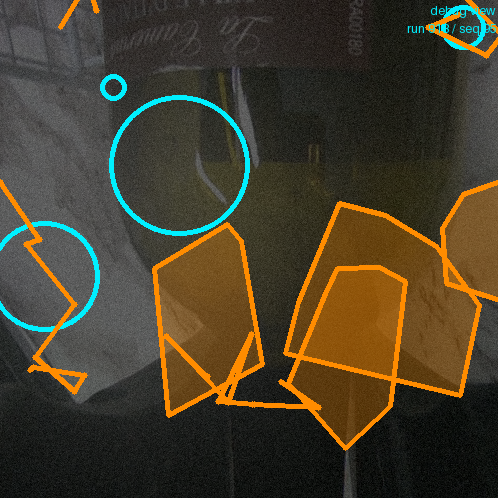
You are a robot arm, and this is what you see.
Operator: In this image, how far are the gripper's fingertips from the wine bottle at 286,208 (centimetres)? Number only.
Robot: 7.1
